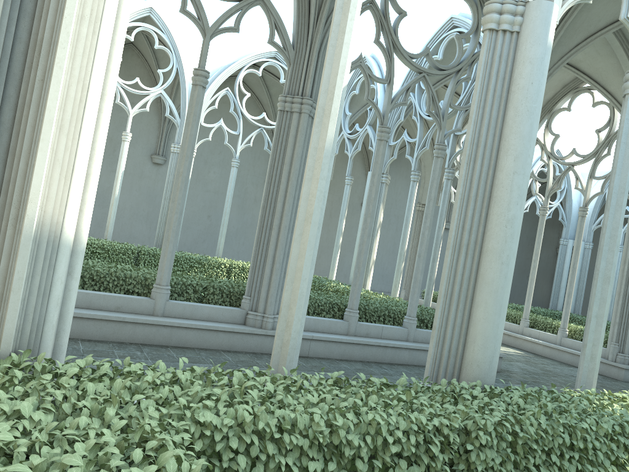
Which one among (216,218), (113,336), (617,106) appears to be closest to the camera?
(113,336)

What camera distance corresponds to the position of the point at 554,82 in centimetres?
1539

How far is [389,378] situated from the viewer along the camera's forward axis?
326 inches

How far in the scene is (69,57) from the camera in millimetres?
2938

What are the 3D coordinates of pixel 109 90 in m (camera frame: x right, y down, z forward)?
(-1.24, -0.88, 3.29)

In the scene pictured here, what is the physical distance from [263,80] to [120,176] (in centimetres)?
707

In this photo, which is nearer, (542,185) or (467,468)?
(467,468)

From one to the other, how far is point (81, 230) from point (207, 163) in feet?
59.6

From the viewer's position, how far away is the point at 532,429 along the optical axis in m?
3.49

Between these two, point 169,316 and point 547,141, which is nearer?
point 169,316

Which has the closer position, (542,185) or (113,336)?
(113,336)

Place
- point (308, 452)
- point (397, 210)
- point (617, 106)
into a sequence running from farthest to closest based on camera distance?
point (397, 210) → point (617, 106) → point (308, 452)

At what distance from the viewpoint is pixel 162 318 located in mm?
7855

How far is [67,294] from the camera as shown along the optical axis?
3.25 meters

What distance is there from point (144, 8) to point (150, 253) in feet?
23.0

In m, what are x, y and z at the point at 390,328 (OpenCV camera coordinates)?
(1.38, 1.67, 9.85)

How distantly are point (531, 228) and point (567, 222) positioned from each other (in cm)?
487

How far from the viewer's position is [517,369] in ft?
37.2

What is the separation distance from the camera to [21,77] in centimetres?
301

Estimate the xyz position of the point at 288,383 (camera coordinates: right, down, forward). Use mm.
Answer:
(-169, 959, 3534)

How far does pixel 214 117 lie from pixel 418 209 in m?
8.57

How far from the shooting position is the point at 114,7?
10.5 feet

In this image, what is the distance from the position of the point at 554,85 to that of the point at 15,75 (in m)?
15.5
